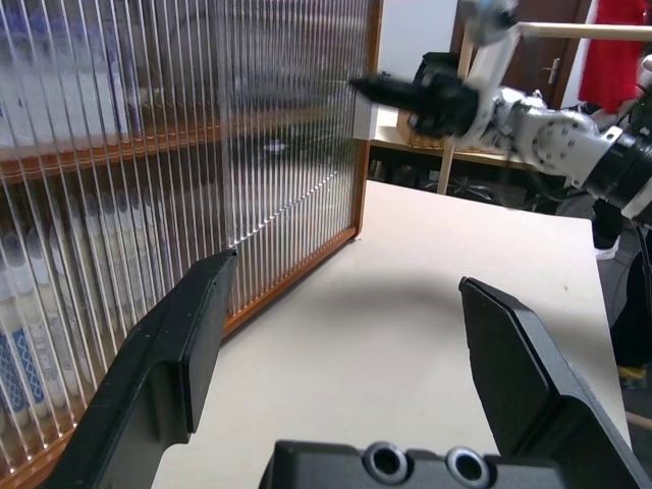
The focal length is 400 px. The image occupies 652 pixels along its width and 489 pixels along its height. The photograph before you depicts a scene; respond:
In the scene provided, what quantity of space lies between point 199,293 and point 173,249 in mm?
185

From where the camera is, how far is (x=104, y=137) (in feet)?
0.64

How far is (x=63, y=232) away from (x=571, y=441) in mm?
209

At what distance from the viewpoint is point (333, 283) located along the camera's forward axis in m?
0.42

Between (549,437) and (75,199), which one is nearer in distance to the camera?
(549,437)

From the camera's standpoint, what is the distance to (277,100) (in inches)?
11.86

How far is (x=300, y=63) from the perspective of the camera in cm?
31.4

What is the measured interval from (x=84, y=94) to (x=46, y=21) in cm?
3.0

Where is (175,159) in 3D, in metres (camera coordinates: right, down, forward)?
(-0.088, -0.051, 0.235)

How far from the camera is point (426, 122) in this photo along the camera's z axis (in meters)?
0.37

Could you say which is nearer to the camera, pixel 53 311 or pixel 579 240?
pixel 53 311

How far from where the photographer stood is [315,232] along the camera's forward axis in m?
0.41

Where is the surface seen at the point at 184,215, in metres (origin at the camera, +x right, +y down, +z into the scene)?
(-0.088, -0.020, 0.252)

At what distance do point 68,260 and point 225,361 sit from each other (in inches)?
5.72

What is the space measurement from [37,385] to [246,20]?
0.24 m

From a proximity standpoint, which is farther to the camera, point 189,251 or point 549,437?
point 189,251

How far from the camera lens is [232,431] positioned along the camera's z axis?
245 mm

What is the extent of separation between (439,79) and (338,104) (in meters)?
0.09

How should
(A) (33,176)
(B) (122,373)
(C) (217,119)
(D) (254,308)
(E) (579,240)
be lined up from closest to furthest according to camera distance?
(B) (122,373)
(A) (33,176)
(C) (217,119)
(D) (254,308)
(E) (579,240)

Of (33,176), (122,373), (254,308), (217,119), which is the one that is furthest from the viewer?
(254,308)

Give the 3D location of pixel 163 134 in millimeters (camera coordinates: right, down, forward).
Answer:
(-91, -63, 224)

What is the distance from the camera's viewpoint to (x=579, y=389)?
0.07 meters

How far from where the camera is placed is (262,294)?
1.176ft
